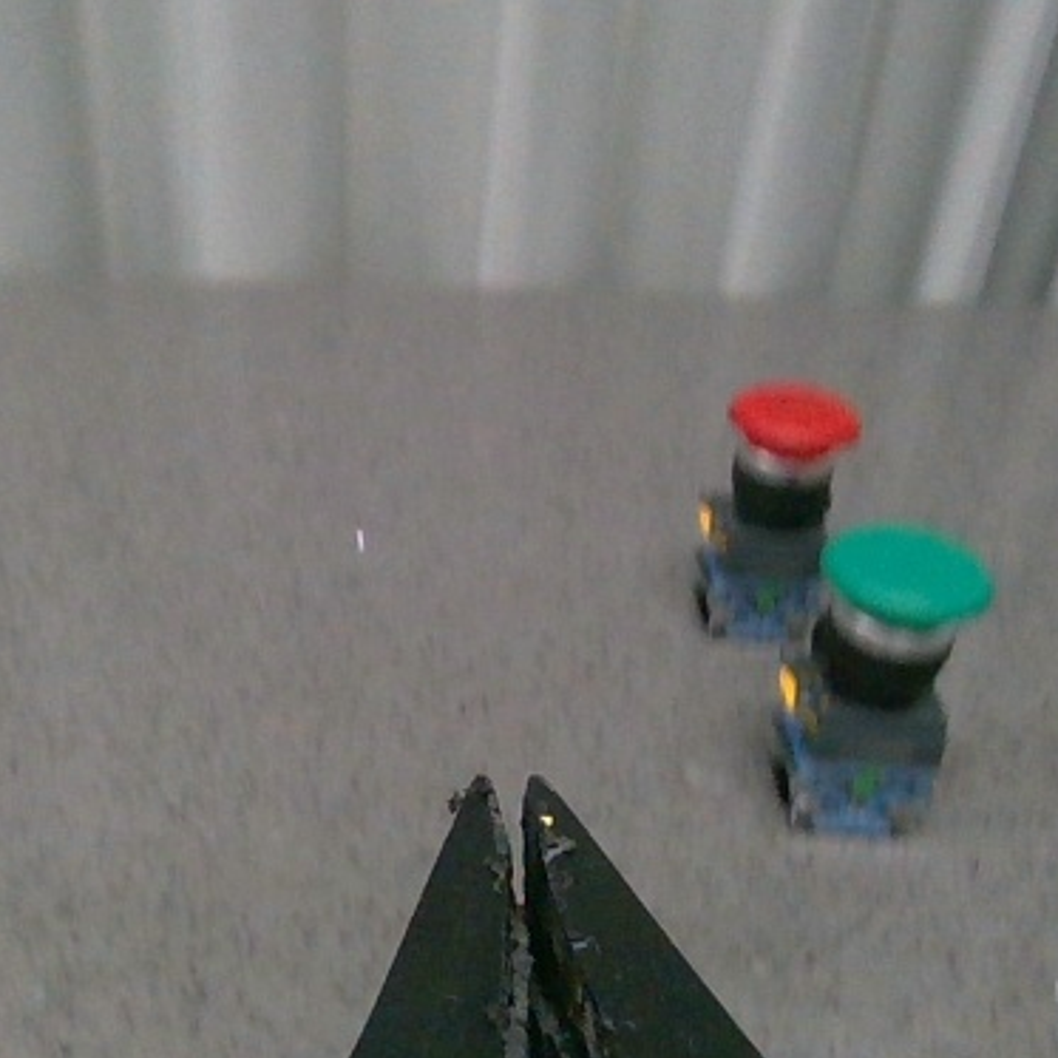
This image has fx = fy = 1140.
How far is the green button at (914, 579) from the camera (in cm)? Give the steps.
Real span ≈ 3.7 cm
Opposite edges: (827, 550), (988, 604)
Span in the image = sqrt((988 - 827)^2 + (604 - 550)^2) = 170 px
Depth = focal length * real span / span in the image = 1140 * 3.7 / 170 = 24.8 cm
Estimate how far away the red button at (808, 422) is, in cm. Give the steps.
Real span ≈ 3.6 cm
Opposite edges: (736, 422), (860, 422)
Span in the image = 860 - 736 = 124 px
Depth = focal length * real span / span in the image = 1140 * 3.6 / 124 = 33.1 cm
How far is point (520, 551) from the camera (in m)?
0.405
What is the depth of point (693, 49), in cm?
60.0
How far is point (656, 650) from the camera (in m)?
0.352
